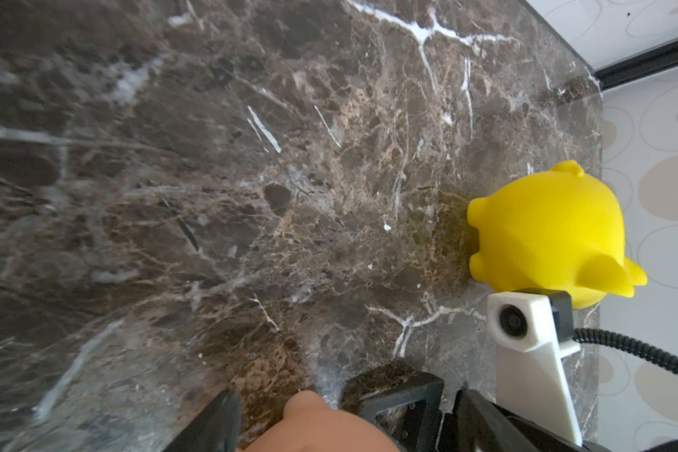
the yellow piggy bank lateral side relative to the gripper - Right.
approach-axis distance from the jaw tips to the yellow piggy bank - 13.1 centimeters.
